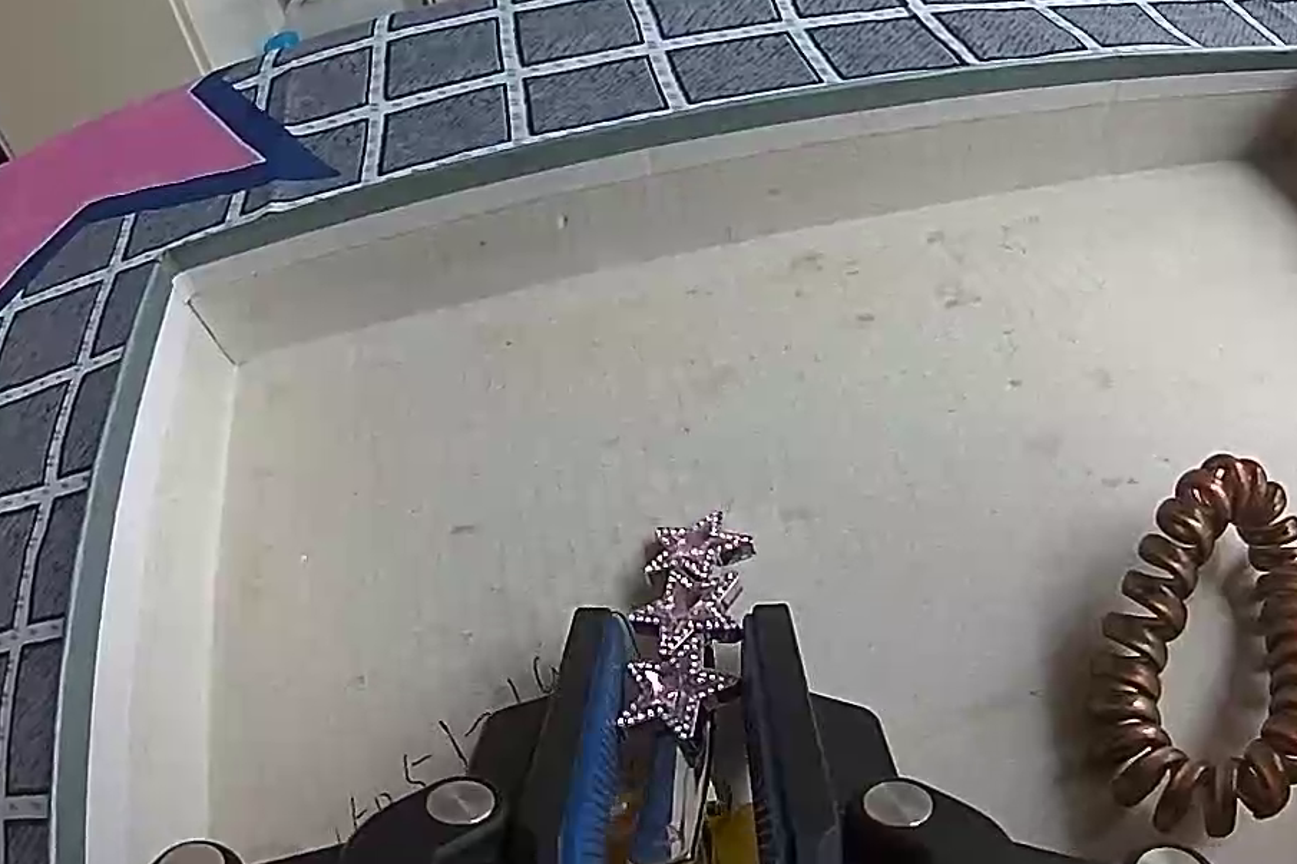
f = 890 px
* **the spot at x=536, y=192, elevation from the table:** 2.7 cm
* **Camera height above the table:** 13.5 cm
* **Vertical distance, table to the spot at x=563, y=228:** 1.8 cm
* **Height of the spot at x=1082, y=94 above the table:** 2.8 cm
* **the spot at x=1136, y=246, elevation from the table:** 0.0 cm
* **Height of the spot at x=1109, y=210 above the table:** 0.0 cm
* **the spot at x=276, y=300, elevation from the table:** 1.8 cm
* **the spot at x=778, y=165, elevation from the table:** 2.1 cm
